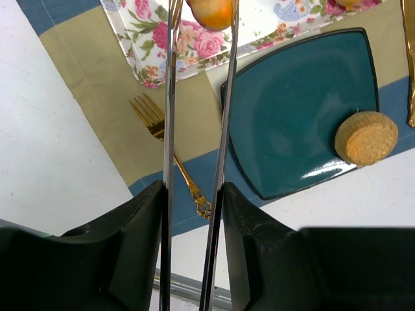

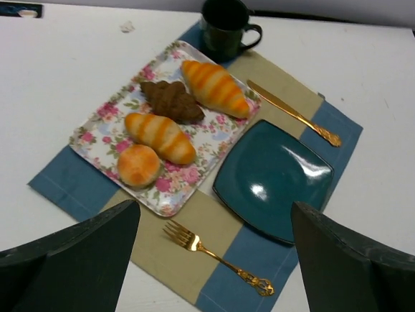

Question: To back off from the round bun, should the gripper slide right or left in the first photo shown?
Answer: left

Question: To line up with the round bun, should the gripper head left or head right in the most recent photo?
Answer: left

